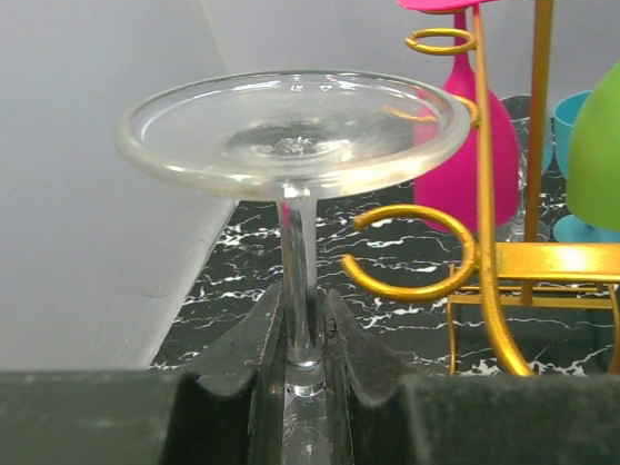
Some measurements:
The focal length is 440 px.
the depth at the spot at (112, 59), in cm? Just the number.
62
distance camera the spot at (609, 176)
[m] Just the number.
0.29
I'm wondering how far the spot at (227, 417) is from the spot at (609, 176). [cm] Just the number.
33
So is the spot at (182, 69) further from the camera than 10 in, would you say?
Yes
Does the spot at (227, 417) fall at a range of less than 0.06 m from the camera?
Yes
